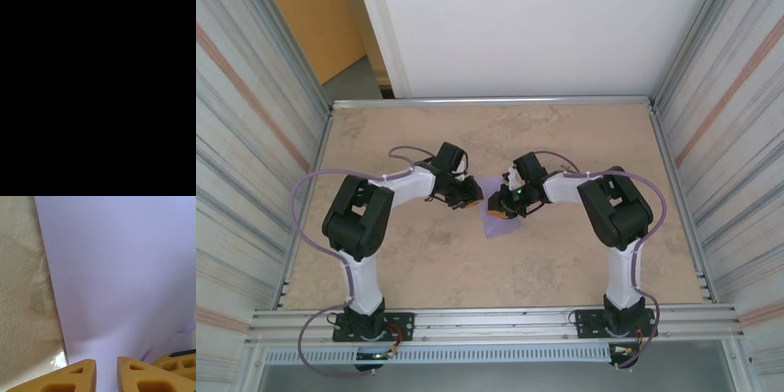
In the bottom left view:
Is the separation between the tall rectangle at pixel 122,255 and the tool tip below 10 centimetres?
Yep.
